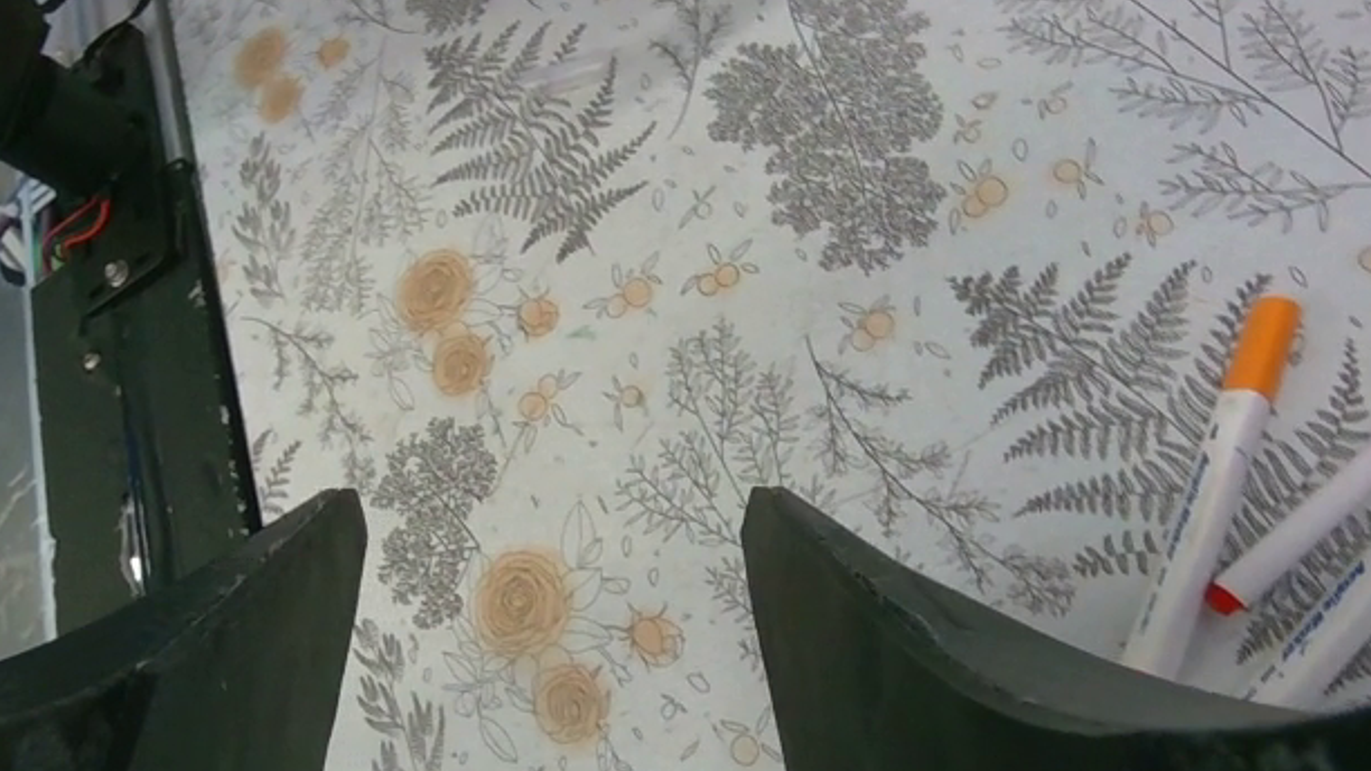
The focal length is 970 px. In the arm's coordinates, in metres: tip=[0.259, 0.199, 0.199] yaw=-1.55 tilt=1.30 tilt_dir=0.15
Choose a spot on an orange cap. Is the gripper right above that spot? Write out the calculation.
Orange cap: at (1262, 344)
Where the gripper would land: (822, 653)
Offset right in the image ≈ 0.137 m
Offset up in the image ≈ 0.076 m
Image right, in the arm's axes = (cos(yaw), sin(yaw)) = (cos(-1.55), sin(-1.55)) = (0.021, -1.000)
Image up, in the arm's axes = (-sin(yaw), cos(yaw)) = (1.000, 0.021)
Move = offset right × image right + offset up × image up = 0.137 × (0.021, -1.000) + 0.076 × (1.000, 0.021) = (0.079, -0.135) m
New position = tip + move = (0.259, 0.199) + (0.079, -0.135) = (0.338, 0.064) m
Distance to move = √(0.079² + (-0.135)²) = 0.156 m
Lined up (within 0.02 m)? 0.156 ≥ 0.02, so no
